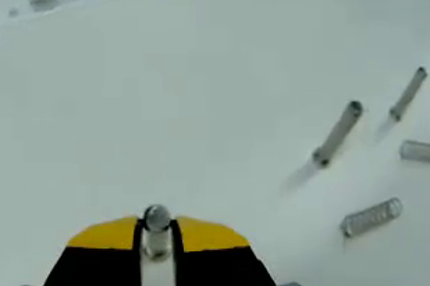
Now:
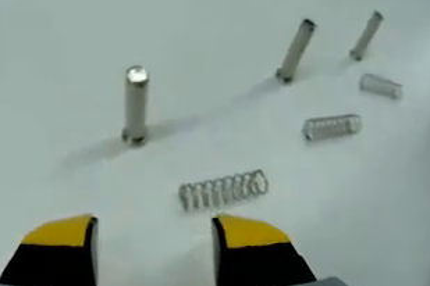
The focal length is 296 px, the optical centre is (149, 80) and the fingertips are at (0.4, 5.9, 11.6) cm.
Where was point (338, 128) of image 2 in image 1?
[378, 216]
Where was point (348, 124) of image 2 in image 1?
[388, 209]
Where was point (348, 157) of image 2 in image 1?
[389, 242]
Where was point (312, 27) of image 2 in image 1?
[358, 111]
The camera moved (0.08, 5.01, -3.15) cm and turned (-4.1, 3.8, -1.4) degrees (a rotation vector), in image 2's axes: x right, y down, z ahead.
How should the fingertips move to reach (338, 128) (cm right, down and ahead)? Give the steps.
Same point in image 1: (378, 216)
Lens distortion: too large to triangulate
Depth by eye ~ 19.2 cm
Right of the camera ~ 14.5 cm
Down from the camera ~ 3.7 cm
From the fingertips = (right, down, depth) - fingertips = (14.5, 3.7, 19.2) - (0.4, 5.9, 11.6) = (14.1, -2.2, 7.6) cm
If I closed now, would that point be between the fingertips? no
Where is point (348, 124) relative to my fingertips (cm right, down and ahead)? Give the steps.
Same point in image 1: (388, 209)
Lens distortion: too large to triangulate
Depth by eye ~ 19.2 cm
Right of the camera ~ 15.6 cm
Down from the camera ~ 3.5 cm
From the fingertips = (right, down, depth) - fingertips = (15.6, 3.5, 19.2) - (0.4, 5.9, 11.6) = (15.2, -2.4, 7.6) cm
If I closed now, would that point be between the fingertips? no
